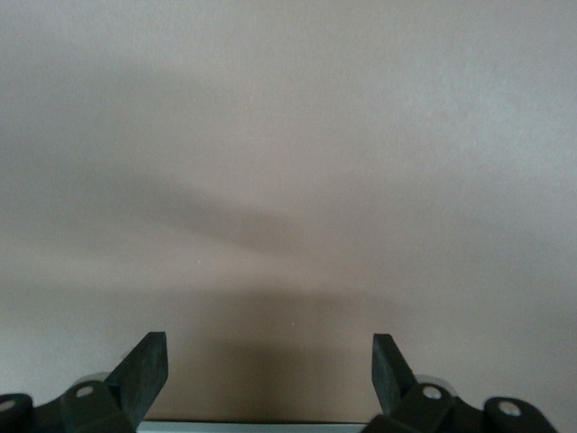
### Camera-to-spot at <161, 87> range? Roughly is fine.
244 millimeters.

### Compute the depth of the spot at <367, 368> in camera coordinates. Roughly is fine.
317 millimeters.

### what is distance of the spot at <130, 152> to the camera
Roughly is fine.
260 millimeters.

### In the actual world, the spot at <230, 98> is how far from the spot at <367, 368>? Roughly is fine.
258 millimeters.

